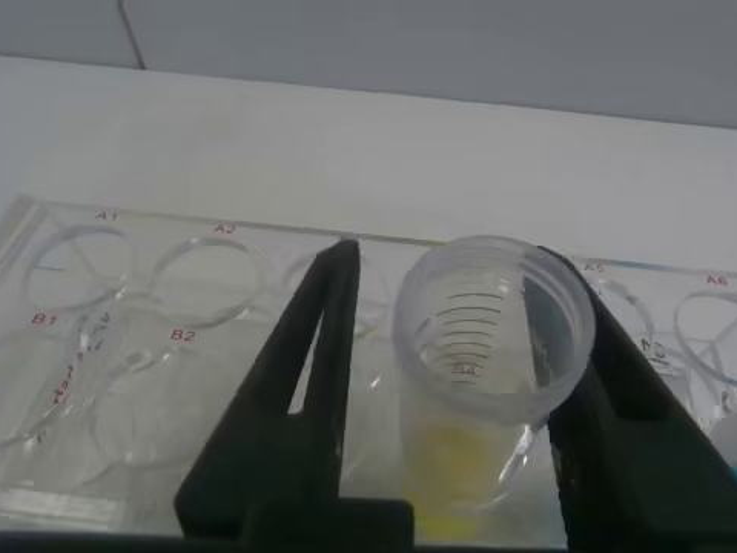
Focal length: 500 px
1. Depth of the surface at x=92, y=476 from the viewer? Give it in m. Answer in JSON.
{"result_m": 0.175}
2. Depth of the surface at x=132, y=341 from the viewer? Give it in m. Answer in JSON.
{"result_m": 0.203}
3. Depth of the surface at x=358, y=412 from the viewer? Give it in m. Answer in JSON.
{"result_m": 0.180}
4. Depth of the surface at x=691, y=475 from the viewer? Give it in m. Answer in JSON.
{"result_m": 0.072}
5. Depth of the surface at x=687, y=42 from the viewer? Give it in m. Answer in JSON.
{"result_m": 0.261}
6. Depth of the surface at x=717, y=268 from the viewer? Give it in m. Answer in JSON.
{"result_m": 0.231}
